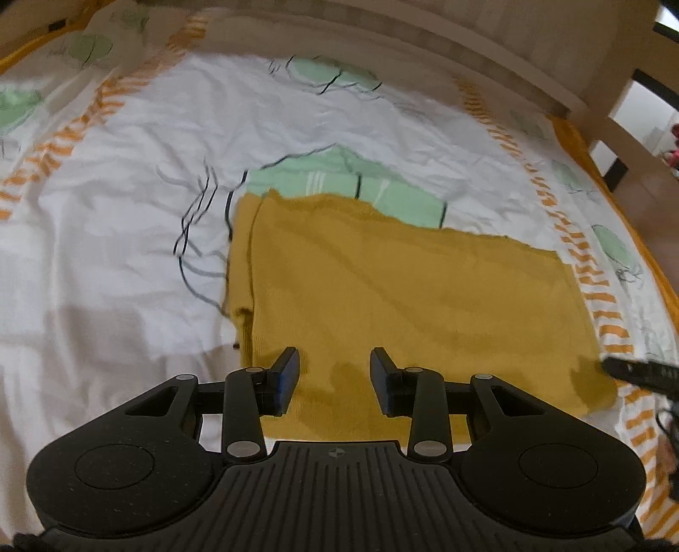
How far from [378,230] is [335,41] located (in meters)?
0.729

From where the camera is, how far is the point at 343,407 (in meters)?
0.190

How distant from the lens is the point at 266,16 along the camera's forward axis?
66.5 centimetres

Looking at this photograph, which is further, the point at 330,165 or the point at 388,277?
the point at 330,165

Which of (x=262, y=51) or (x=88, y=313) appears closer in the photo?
(x=88, y=313)

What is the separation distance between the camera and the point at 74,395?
0.141m

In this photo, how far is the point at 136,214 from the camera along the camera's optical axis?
24.3cm

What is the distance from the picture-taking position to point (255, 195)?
0.935 ft

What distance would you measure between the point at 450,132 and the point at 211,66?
0.497m

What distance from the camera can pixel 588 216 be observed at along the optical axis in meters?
0.514

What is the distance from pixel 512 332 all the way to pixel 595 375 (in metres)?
0.137

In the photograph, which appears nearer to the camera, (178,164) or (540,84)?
(178,164)

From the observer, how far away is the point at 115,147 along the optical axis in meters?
0.290

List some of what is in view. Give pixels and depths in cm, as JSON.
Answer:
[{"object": "bed sheet", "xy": [127, 212], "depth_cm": 24.0}]

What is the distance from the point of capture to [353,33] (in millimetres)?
717

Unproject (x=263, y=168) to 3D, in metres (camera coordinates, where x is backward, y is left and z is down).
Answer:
(-0.329, 0.080, -0.128)

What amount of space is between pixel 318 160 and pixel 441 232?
0.170 metres

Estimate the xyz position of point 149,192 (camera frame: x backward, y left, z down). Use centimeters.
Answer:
(-26.5, 18.4, -9.0)
